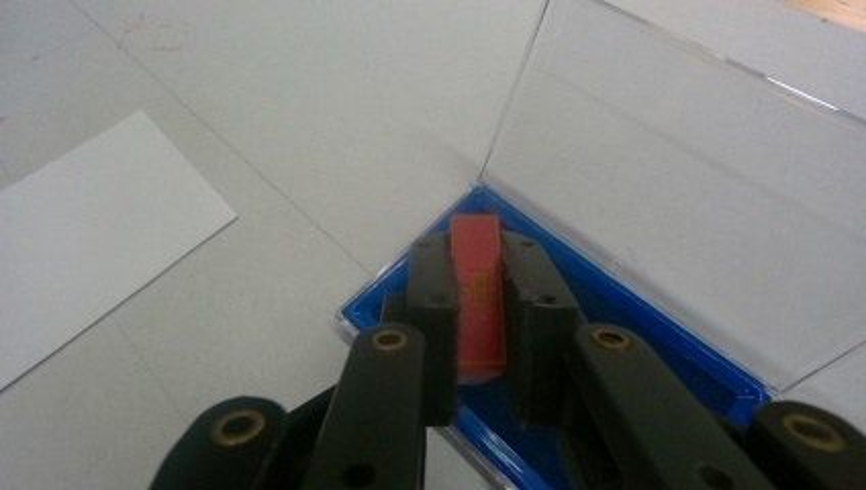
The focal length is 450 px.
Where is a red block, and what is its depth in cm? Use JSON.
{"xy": [476, 241], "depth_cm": 9.9}
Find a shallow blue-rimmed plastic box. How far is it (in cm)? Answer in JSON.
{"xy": [517, 448], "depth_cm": 14.7}
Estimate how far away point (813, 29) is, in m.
0.267
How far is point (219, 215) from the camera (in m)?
0.216
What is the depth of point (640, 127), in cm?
23.1
